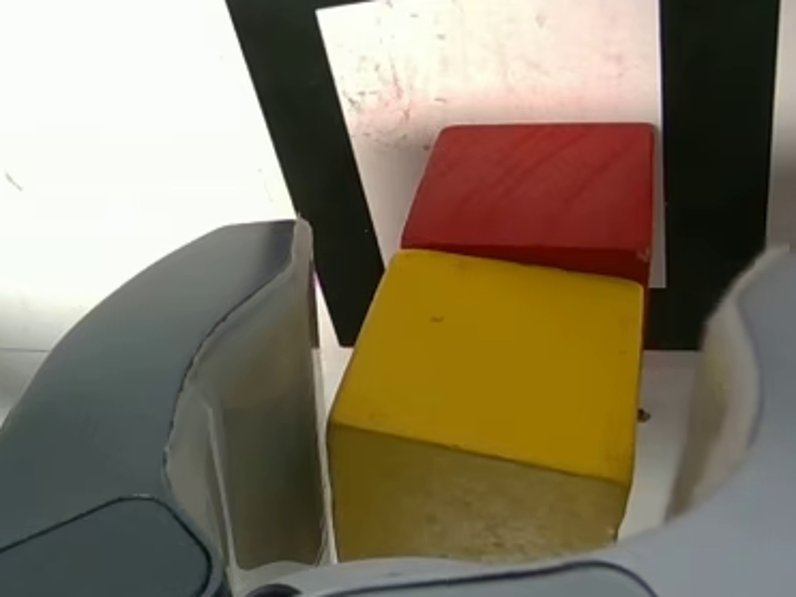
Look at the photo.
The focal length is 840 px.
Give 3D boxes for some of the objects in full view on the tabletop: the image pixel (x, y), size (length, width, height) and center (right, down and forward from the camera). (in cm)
1. red block: [580, 198], [3.9, 0.7, 3.8], [2.4, -2.1, 15.4] cm

